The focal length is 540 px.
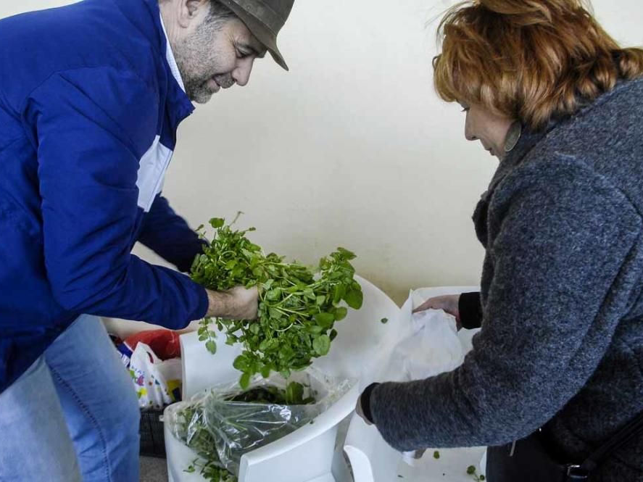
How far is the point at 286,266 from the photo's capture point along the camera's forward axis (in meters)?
1.24

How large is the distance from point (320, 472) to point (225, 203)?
3.64 feet

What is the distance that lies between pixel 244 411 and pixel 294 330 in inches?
13.9

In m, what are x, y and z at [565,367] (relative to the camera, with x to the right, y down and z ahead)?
(0.29, 0.15, 0.65)

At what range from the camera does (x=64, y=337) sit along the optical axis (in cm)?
116

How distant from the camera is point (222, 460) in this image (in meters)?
1.31

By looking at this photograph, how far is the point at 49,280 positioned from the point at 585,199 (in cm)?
80

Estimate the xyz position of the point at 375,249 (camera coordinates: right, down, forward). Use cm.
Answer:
(19, 3, 198)

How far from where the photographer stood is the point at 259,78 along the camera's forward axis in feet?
5.90

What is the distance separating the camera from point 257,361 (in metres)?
1.23

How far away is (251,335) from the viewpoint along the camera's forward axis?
1214mm

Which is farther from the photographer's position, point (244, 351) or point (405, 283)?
point (405, 283)

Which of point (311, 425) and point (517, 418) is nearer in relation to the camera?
point (517, 418)

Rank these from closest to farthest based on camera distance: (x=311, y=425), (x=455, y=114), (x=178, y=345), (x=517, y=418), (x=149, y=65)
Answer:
1. (x=517, y=418)
2. (x=149, y=65)
3. (x=311, y=425)
4. (x=455, y=114)
5. (x=178, y=345)

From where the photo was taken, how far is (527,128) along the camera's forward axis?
2.46ft

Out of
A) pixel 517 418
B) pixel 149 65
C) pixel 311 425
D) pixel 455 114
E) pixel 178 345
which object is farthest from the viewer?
pixel 178 345

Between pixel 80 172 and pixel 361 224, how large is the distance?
1.30 metres

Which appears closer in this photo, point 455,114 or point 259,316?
point 259,316

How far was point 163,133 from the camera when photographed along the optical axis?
1002 mm

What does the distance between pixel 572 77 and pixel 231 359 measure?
1145 mm

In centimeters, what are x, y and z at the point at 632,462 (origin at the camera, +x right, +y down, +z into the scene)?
(41, 29, 73)

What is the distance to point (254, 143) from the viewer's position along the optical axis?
1.90 m

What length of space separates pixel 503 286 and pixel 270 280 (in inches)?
22.8
